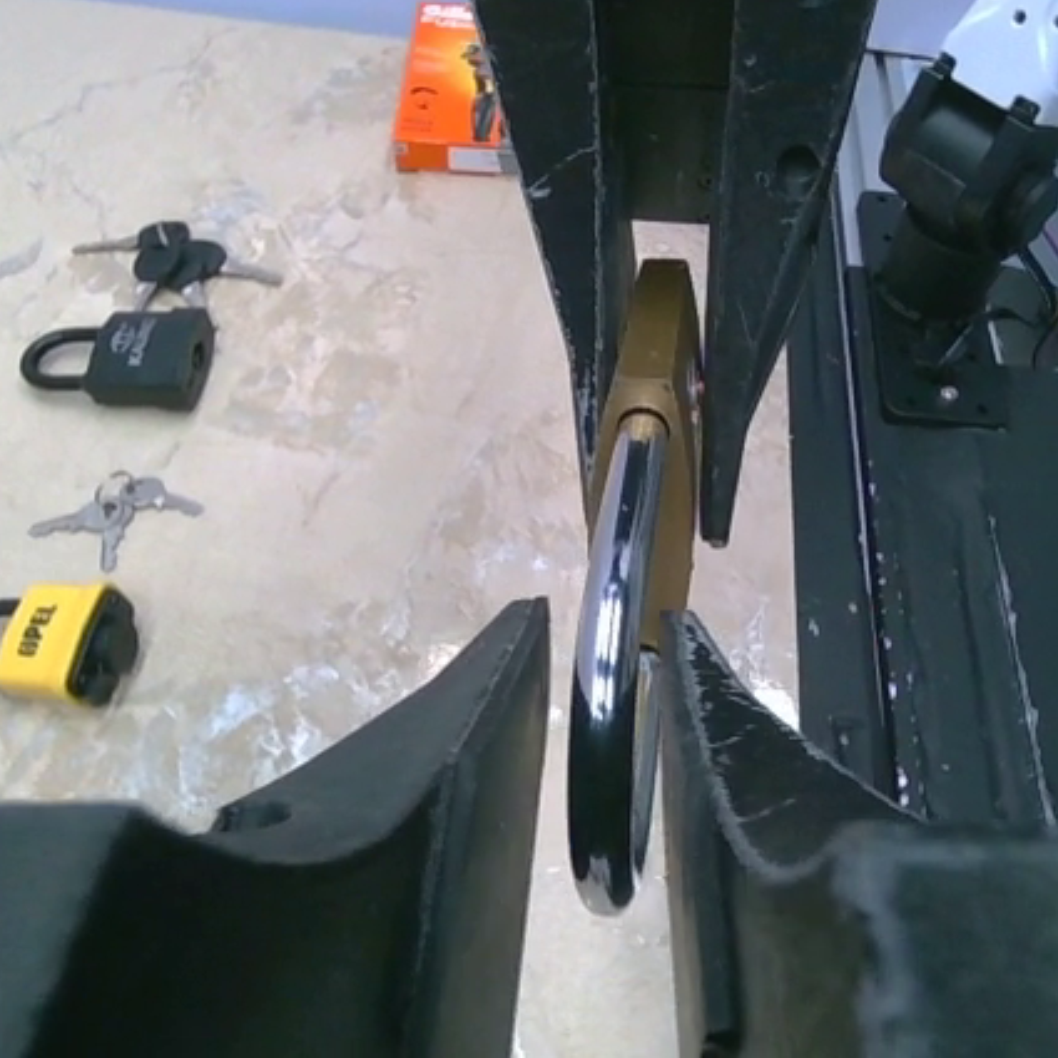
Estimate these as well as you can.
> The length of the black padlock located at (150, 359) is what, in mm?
92 millimetres
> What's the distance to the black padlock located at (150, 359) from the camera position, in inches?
18.8 inches
